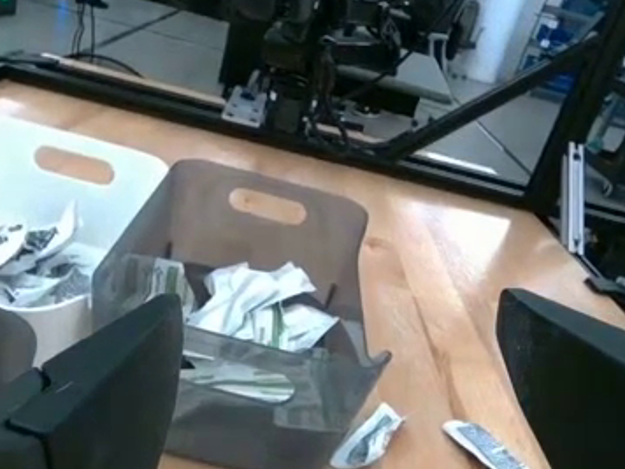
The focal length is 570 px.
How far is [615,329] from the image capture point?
3.44 inches

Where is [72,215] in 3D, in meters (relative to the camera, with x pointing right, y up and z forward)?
(-0.163, 0.013, 0.377)

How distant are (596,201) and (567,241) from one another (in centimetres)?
15.7

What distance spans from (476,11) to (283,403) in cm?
444.1

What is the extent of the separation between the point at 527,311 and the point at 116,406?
66mm

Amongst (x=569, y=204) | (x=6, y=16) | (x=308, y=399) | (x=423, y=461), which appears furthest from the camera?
(x=6, y=16)

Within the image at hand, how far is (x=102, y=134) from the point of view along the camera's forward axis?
63.2cm

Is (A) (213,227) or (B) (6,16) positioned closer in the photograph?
(A) (213,227)

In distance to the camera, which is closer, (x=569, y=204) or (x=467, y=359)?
(x=467, y=359)

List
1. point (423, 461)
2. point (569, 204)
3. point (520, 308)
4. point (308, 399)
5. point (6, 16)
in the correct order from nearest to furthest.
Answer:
point (520, 308)
point (308, 399)
point (423, 461)
point (569, 204)
point (6, 16)

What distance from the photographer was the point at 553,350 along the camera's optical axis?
89mm

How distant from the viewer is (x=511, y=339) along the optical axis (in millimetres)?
102

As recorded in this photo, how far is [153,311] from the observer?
0.310 ft

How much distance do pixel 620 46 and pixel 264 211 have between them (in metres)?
0.56

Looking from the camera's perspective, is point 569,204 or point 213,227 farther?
point 569,204

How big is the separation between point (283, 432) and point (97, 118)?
1.727 feet

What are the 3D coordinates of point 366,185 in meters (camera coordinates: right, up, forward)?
(0.067, 0.063, 0.727)

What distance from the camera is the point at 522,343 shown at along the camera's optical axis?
9.9 cm

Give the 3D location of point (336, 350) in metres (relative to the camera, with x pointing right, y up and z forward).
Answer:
(0.014, -0.072, 0.361)

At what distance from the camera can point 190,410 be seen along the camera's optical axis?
0.27 meters

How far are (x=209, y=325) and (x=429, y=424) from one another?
0.15m

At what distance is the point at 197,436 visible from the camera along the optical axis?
0.891 feet

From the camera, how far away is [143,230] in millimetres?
338
